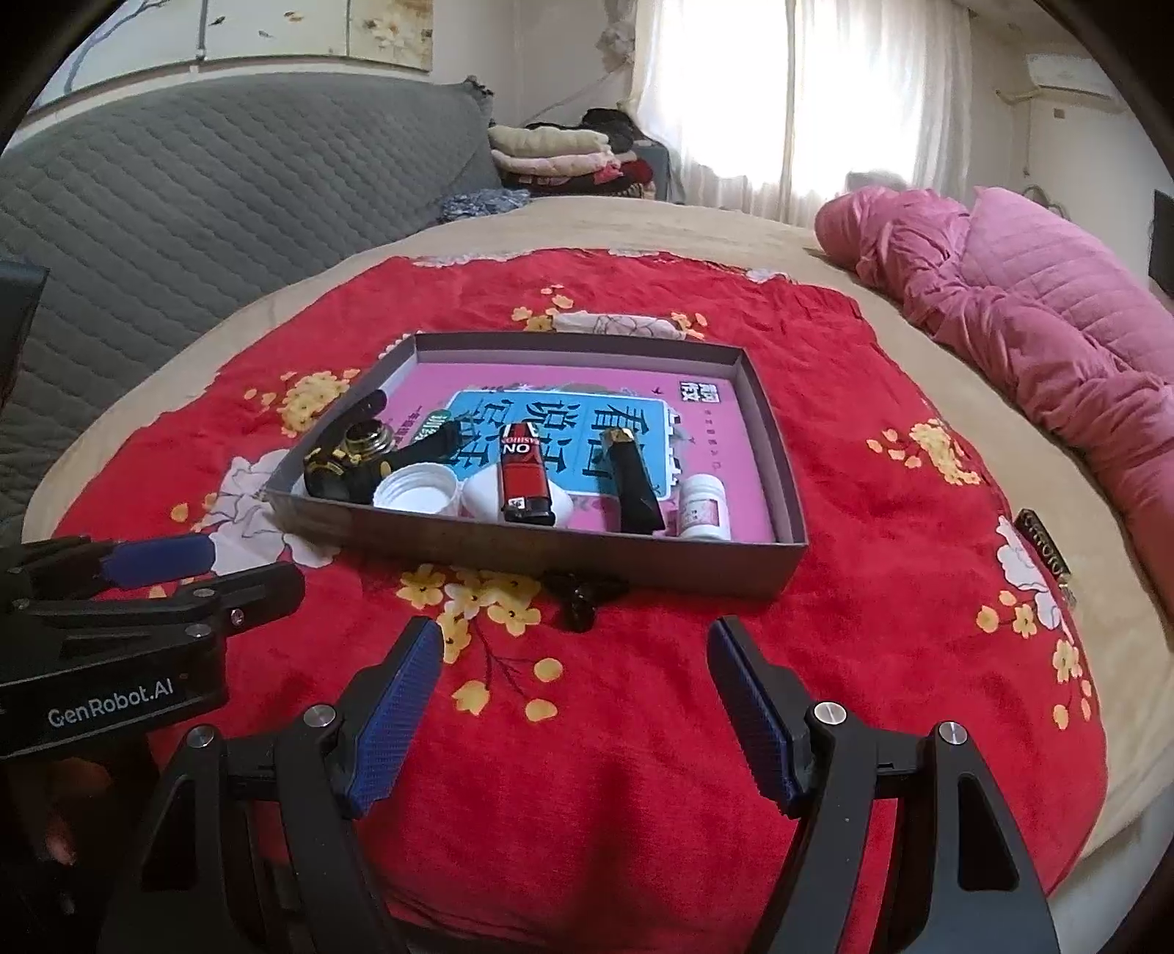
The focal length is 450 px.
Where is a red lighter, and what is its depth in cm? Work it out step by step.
Position in the image: (523, 472)
Edges: (500, 480), (545, 471)
Size in pixels = sqrt((545 - 500)^2 + (480 - 471)^2) = 46 px
True size ≈ 2.3 cm
Distance = focal length * true size / size in pixels = 450 * 2.3 / 46 = 22.5 cm
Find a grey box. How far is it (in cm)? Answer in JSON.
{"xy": [511, 548], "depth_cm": 21.6}
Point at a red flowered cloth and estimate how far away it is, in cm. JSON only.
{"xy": [577, 800], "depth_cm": 14.3}
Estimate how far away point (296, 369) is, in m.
0.390
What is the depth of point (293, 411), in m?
0.351
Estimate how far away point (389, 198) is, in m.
0.981
